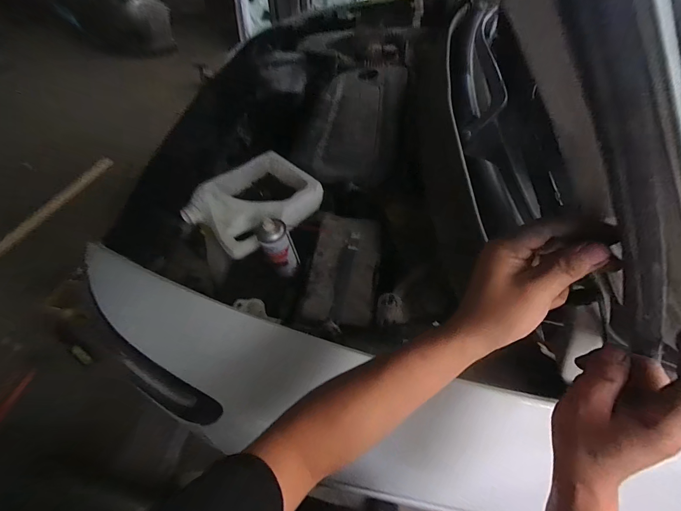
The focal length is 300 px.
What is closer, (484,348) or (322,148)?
(484,348)

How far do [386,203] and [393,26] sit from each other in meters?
1.058

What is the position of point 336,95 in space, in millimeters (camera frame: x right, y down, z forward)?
(-16, -580, 1077)

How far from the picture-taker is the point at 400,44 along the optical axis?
129.0 cm

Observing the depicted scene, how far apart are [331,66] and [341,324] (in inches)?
42.54

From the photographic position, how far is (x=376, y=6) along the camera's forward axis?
1.314 m

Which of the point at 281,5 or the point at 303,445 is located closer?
the point at 303,445

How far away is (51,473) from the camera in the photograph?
81.1 cm

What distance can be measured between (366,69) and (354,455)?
50.14 inches

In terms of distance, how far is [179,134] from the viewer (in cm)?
86.1

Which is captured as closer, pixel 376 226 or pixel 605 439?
pixel 605 439

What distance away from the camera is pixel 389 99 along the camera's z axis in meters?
1.006

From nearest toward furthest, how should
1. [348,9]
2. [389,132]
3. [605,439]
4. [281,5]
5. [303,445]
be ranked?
[605,439], [303,445], [389,132], [348,9], [281,5]

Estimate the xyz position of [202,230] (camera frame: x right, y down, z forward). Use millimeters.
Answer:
(-334, -59, 717)

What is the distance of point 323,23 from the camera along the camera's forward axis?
1.291 metres

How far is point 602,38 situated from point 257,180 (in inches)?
31.68

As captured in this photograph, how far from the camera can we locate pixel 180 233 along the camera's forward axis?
740 millimetres

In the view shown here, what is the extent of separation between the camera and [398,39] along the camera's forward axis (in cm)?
129.8

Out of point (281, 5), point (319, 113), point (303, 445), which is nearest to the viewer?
point (303, 445)

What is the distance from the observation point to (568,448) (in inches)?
9.79

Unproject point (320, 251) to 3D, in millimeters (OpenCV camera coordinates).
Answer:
(-48, -9, 689)

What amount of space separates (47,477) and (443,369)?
1150 millimetres

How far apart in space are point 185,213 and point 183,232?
0.068m
